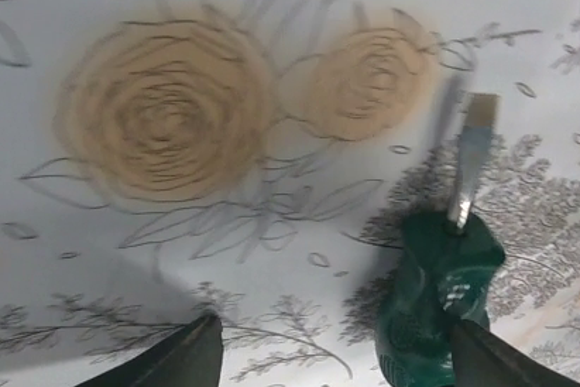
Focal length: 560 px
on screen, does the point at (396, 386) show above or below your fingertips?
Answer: The point at (396, 386) appears below the fingertips in the picture.
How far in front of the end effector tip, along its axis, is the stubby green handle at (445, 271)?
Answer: It's 0.007 meters.
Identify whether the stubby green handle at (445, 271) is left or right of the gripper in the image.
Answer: Should be right.
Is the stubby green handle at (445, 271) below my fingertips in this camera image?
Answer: No.
